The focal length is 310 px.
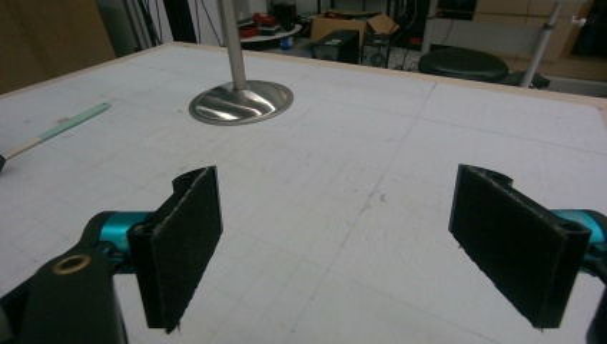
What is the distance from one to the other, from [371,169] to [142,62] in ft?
1.809

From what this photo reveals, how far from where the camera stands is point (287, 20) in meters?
3.383

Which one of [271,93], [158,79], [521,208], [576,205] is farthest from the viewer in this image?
[158,79]

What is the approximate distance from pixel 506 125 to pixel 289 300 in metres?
0.329

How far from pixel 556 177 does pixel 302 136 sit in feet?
0.823

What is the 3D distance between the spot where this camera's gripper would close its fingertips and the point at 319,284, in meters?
0.117

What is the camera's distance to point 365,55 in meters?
1.857

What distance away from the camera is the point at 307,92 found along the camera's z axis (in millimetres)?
467

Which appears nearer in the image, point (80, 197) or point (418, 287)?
point (418, 287)

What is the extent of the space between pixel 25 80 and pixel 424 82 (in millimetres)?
2005

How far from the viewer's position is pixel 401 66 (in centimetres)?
231.3

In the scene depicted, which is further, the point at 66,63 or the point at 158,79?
the point at 66,63

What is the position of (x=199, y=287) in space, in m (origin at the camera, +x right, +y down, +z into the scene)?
(-0.069, 0.077, 0.206)

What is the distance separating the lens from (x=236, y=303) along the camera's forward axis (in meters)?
0.198

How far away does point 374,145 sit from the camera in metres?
0.341

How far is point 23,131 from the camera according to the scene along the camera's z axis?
0.404m

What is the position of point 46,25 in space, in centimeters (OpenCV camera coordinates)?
(-134.0, -76.4, 161.4)

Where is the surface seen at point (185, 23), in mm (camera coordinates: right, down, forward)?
(-562, -705, 1476)

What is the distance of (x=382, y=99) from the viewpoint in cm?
43.5

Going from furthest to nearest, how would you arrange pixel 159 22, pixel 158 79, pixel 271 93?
pixel 159 22 > pixel 158 79 > pixel 271 93

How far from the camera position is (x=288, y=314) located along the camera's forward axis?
19.1 cm

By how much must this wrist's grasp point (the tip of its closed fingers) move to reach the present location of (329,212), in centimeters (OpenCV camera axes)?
(1.3, 2.8, 14.8)

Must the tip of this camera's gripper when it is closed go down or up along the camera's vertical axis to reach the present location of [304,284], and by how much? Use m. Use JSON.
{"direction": "down", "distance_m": 0.069}

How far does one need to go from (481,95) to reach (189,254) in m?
0.473

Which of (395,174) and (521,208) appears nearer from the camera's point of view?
(521,208)

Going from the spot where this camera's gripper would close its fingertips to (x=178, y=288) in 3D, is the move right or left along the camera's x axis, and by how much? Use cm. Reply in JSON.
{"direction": "left", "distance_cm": 3.7}

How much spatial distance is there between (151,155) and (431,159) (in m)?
0.299
